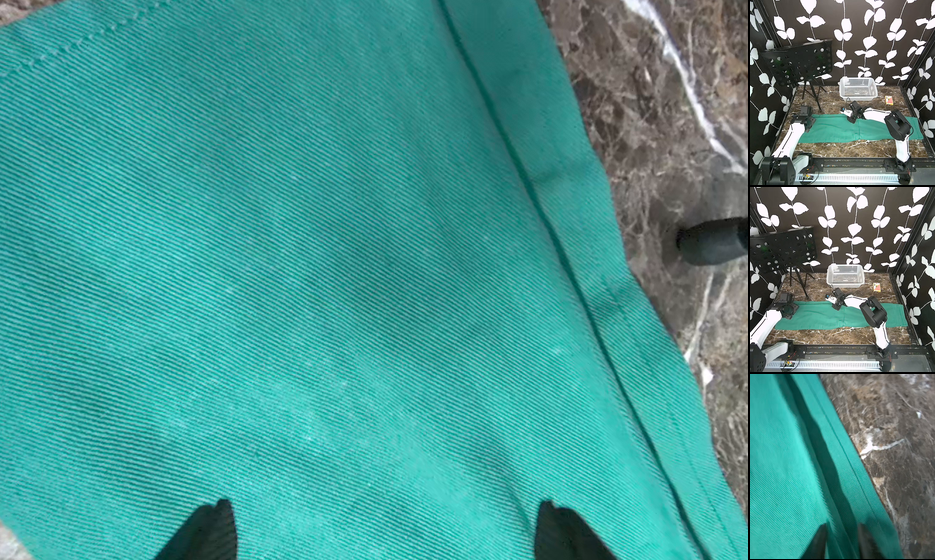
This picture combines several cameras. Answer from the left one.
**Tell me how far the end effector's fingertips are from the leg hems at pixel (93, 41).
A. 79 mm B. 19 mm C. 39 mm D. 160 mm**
D.

